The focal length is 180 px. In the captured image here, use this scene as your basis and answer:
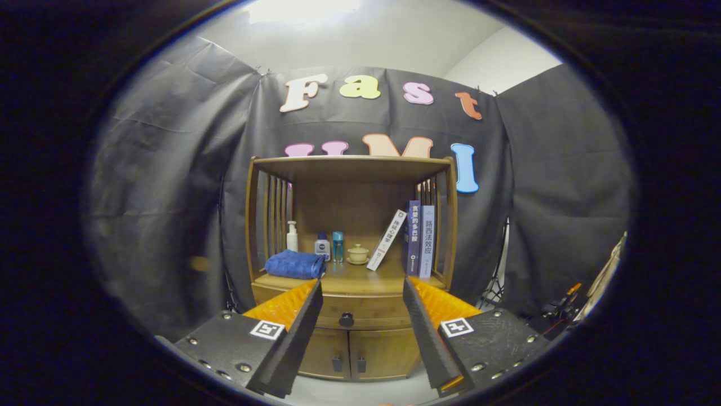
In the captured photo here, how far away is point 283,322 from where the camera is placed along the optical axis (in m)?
0.072

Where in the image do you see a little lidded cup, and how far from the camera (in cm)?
(358,254), 66.7 cm

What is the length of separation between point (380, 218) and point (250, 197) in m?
0.521

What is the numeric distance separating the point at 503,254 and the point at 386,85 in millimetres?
1454

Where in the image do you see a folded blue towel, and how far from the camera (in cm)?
[294,264], 49.3 cm

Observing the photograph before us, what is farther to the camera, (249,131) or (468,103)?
(468,103)

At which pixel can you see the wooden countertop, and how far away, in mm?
(350, 282), 499 mm

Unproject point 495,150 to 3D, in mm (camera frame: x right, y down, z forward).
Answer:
(832, -442, 897)

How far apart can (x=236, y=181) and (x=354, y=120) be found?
0.692 meters

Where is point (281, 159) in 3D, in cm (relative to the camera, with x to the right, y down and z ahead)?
(-22.1, -15.6, 44.1)

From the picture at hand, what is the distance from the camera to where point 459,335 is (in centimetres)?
5.3

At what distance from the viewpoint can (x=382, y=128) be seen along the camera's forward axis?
84.9 cm

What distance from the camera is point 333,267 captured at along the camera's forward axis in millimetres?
642

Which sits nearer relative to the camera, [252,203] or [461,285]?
[252,203]

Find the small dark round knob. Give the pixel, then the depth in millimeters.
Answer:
[346,320], 363 millimeters

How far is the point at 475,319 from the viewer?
0.063m

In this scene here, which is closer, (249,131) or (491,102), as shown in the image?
(249,131)

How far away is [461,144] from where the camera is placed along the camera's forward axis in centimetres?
88.5

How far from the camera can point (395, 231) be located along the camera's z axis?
1.979 ft

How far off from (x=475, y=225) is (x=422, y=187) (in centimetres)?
43.9

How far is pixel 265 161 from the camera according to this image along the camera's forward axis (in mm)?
439
